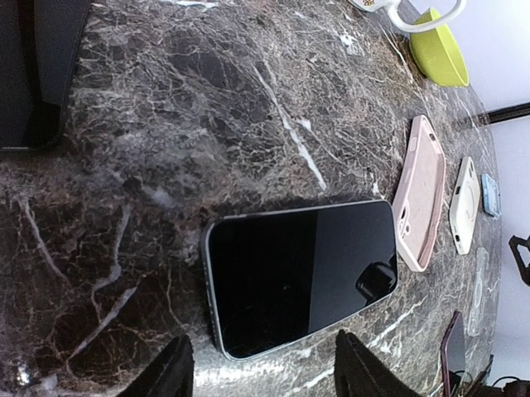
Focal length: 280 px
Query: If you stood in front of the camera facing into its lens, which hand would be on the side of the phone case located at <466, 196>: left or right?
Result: Left
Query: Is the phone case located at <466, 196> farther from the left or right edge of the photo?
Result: Left
